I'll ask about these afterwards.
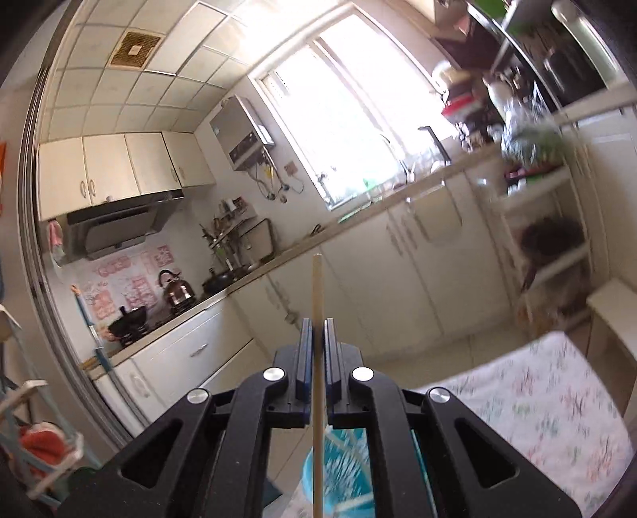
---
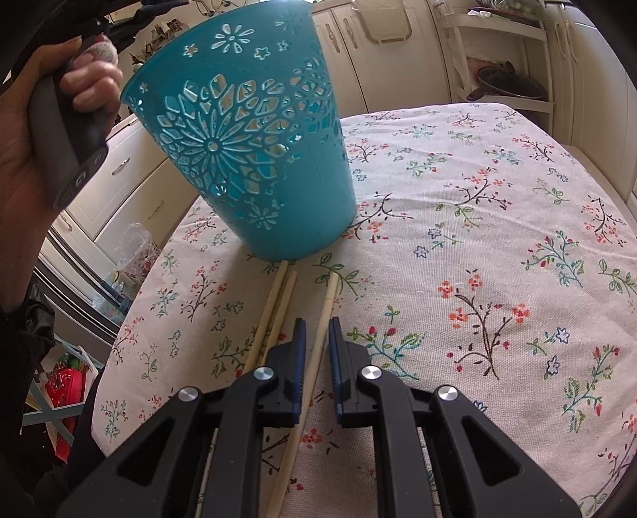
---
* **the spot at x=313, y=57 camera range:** 0.09 m
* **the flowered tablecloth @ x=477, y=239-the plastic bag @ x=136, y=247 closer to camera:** The flowered tablecloth
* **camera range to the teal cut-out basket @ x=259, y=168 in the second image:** 0.12 m
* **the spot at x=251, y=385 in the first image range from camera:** 0.07 m
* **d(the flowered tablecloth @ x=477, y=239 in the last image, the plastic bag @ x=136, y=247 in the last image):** 1.09 m
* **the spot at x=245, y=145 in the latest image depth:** 0.11 m
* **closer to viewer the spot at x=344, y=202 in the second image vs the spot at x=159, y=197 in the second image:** The spot at x=344, y=202 in the second image
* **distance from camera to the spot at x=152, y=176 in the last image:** 1.07 m
